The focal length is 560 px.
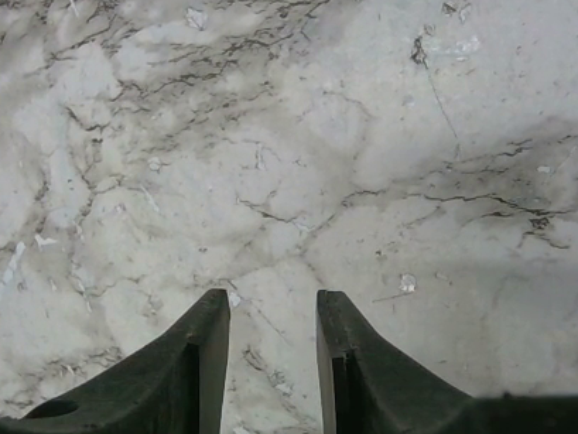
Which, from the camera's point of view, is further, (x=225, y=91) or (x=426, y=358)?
(x=225, y=91)

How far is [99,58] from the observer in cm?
26.9

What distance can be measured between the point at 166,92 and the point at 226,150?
4.1 centimetres

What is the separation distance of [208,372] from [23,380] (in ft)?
0.95

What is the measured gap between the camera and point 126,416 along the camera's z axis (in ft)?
0.22

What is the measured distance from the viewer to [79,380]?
319mm

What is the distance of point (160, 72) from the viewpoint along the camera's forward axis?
0.827 ft

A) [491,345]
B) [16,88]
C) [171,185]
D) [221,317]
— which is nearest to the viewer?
[221,317]

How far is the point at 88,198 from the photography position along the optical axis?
11.37 inches

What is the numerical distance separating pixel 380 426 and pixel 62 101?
0.887ft

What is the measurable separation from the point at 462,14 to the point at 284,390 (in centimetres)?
16.9

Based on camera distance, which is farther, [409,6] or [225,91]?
[225,91]

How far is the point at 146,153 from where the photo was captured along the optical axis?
264 mm

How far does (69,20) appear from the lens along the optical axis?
0.898 feet

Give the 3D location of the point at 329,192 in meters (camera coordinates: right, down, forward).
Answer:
(0.016, -0.009, 0.221)

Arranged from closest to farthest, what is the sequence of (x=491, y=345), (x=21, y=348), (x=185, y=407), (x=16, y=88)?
(x=185, y=407) → (x=491, y=345) → (x=16, y=88) → (x=21, y=348)

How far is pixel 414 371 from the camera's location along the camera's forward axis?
0.293 feet

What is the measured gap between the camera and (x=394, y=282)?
213mm

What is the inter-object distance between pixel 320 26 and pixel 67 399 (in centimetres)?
17.1

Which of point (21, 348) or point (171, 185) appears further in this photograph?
point (21, 348)

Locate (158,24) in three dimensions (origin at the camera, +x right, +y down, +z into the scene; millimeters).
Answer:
(-57, -85, 248)

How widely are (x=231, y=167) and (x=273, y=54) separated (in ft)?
0.17

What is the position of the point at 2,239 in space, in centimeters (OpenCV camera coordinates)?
(-17.1, 1.4, 33.2)
